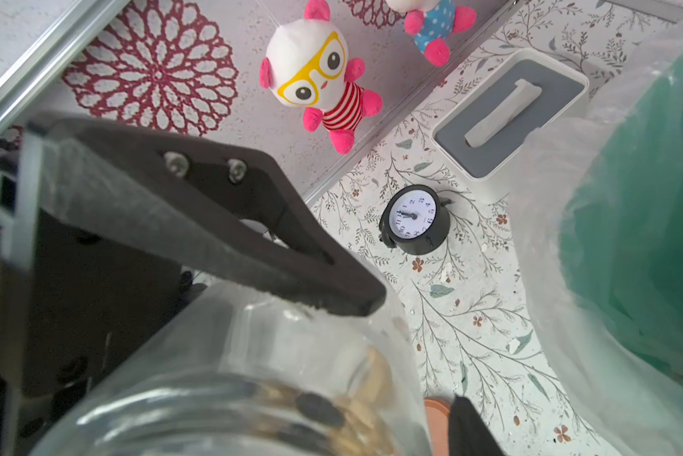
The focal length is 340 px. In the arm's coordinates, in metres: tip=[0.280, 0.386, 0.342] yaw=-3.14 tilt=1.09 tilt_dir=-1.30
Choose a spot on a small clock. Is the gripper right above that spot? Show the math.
Small clock: pixel (414, 224)
Going straight down, the gripper lands at: (536, 446)
Offset right in the picture: about -0.103 m
Offset up in the picture: about 0.242 m
Picture right, in the arm's axes = (cos(yaw), sin(yaw)) = (cos(-3.14), sin(-3.14)) = (-1.000, -0.002)
Picture up, in the arm's axes = (-sin(yaw), cos(yaw)) = (0.002, -1.000)
Move = offset right * picture right + offset up * picture up = -0.103 * (-1.000, -0.002) + 0.242 * (0.002, -1.000) = (0.103, -0.242) m
Target = tip + move = (0.280, 0.386) + (0.103, -0.242) = (0.383, 0.144) m
Length of the move = sqrt(0.103^2 + (-0.242)^2) = 0.263 m
Lined up (within 0.02 m)? 0.263 >= 0.02, so no
